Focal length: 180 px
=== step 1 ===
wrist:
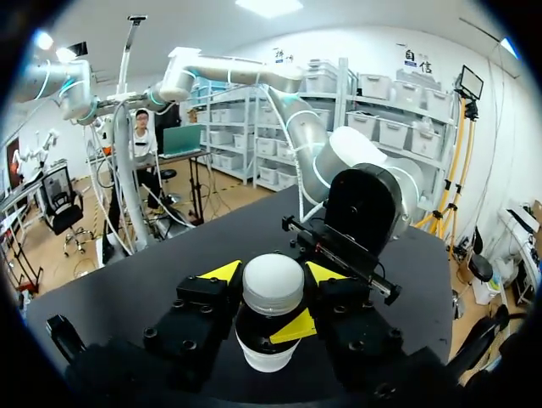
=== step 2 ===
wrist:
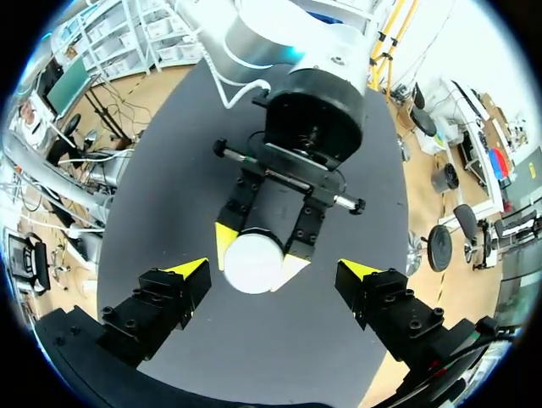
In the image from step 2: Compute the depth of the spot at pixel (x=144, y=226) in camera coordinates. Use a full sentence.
The spot at pixel (x=144, y=226) appears at a camera distance of 1.0 ft.
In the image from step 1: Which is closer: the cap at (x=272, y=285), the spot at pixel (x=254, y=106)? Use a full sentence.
Weighing the cap at (x=272, y=285) against the spot at pixel (x=254, y=106) for camera distance, the nearer is the cap at (x=272, y=285).
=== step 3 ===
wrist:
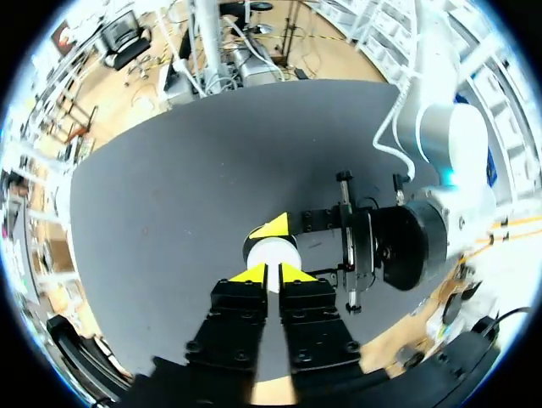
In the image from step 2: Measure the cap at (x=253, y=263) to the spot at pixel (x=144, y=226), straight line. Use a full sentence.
The actual distance between the cap at (x=253, y=263) and the spot at pixel (x=144, y=226) is close to 1.0 ft.
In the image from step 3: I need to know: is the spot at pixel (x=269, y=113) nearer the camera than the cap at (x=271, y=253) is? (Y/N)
N
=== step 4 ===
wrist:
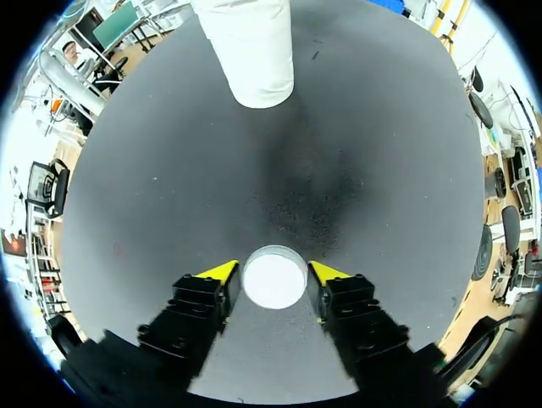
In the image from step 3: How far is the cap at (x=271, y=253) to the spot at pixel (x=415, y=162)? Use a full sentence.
The distance of the cap at (x=271, y=253) from the spot at pixel (x=415, y=162) is about 1.7 ft.
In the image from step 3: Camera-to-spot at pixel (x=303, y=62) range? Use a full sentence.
The depth of the spot at pixel (x=303, y=62) is 4.5 ft.
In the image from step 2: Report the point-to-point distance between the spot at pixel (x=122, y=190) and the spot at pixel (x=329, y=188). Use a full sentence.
The spot at pixel (x=329, y=188) lies at a distance from the spot at pixel (x=122, y=190) of about 1.4 ft.
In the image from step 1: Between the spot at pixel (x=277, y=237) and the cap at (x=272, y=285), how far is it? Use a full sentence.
The real-world distance between the cap at (x=272, y=285) and the spot at pixel (x=277, y=237) is approximately 1.2 ft.
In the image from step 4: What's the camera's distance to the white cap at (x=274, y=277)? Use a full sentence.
The estimated depth of the white cap at (x=274, y=277) from the camera is 0.3 ft.
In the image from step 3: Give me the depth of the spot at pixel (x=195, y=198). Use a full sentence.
The range from the camera to the spot at pixel (x=195, y=198) is 1.1 ft.
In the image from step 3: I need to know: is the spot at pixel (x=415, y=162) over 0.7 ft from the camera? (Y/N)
Y
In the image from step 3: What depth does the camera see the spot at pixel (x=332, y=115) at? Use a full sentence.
The z-distance from the camera to the spot at pixel (x=332, y=115) is 1.3 ft.
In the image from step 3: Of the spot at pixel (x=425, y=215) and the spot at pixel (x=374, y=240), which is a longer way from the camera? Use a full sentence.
Comparing the spot at pixel (x=425, y=215) with the spot at pixel (x=374, y=240), the object at greater depth is the spot at pixel (x=374, y=240).
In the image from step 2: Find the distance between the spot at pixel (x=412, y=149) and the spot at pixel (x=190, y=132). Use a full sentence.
Measured in 3D, the distance from the spot at pixel (x=412, y=149) to the spot at pixel (x=190, y=132) is 6.8 ft.
